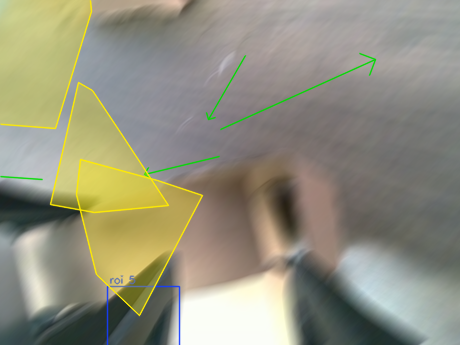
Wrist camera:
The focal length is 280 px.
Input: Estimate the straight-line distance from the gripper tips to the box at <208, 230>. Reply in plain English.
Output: Around 3.0 centimetres to the box at <208, 230>.
